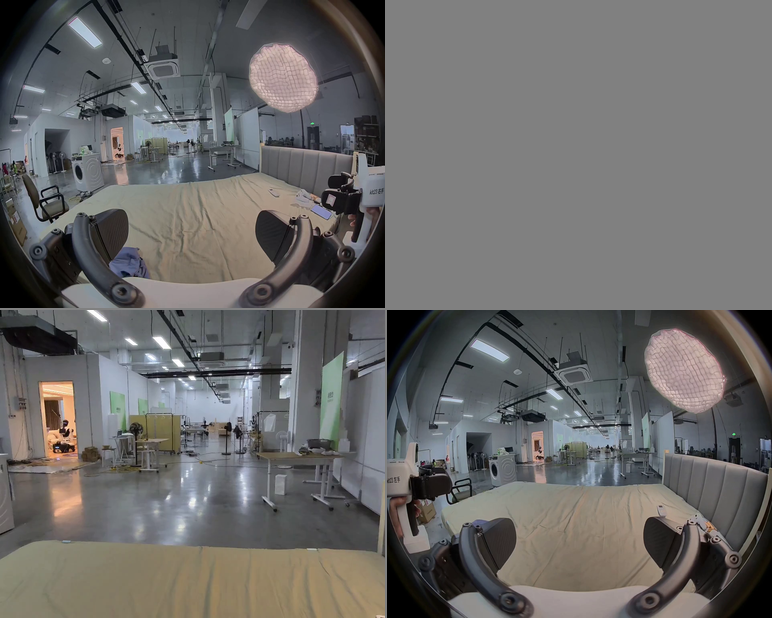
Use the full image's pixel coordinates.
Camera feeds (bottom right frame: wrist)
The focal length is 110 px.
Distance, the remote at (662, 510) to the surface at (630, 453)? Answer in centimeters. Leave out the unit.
269.8
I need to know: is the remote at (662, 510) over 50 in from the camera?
No.
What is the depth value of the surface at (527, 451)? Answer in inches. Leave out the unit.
309.5
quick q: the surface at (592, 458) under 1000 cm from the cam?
Yes.
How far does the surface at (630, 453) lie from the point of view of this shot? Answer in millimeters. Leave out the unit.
3062
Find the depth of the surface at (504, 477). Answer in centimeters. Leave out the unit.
252.2
